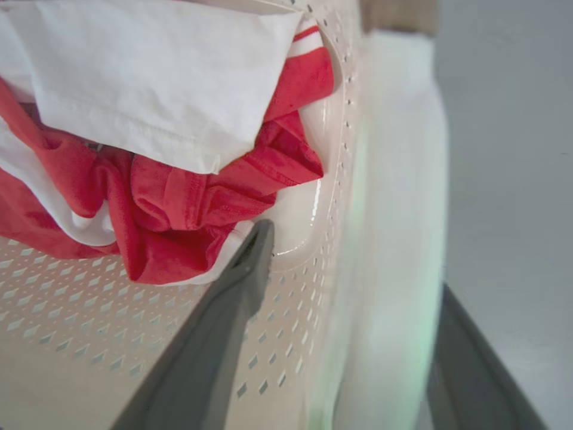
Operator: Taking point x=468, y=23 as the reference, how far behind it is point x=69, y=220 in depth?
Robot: 47 millimeters
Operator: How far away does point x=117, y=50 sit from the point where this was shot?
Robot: 170 millimeters
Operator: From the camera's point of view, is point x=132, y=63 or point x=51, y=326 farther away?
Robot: Point x=51, y=326
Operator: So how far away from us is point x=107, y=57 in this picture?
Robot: 170 millimeters
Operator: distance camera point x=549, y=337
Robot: 220 millimeters
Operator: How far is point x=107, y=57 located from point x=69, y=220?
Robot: 106 millimeters
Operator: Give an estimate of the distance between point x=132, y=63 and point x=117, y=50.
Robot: 9 millimeters
